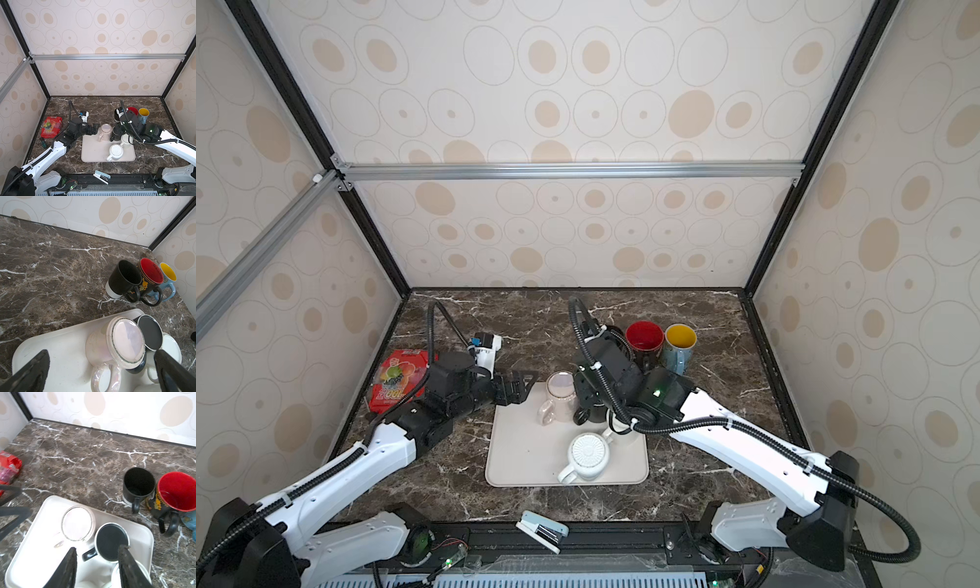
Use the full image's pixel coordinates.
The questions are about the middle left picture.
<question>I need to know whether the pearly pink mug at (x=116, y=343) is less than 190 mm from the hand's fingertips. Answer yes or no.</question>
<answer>Yes.</answer>
